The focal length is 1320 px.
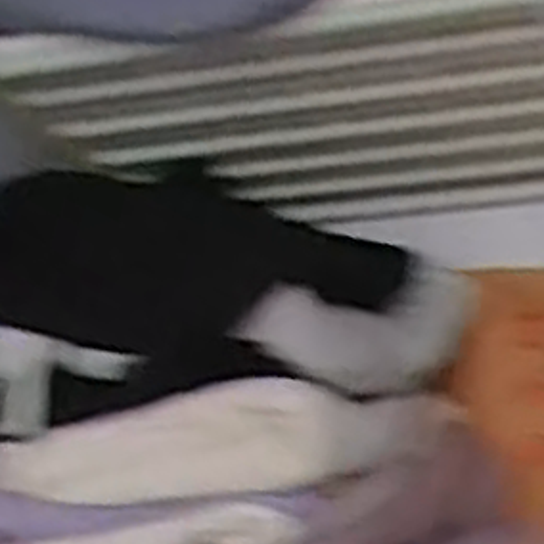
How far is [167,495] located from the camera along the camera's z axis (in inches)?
34.10

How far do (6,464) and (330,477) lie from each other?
0.696 feet

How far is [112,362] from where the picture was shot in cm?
90.4

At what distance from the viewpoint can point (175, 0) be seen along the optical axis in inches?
38.53

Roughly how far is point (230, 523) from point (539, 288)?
0.45m

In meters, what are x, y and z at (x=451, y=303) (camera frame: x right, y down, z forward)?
(0.157, 0.028, 1.147)

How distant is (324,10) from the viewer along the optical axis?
97.2 centimetres

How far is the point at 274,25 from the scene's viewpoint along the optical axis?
998mm

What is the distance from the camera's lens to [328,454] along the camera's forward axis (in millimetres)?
870

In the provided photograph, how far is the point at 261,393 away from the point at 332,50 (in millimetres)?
305

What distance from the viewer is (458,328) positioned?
1147 mm

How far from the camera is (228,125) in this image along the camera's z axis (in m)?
1.13

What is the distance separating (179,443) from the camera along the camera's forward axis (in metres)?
0.87

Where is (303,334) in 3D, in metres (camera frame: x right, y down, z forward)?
(0.021, 0.041, 0.873)

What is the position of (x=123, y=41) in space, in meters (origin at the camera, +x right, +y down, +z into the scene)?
(-0.108, -0.170, 0.992)

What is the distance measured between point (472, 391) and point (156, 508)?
16.01 inches
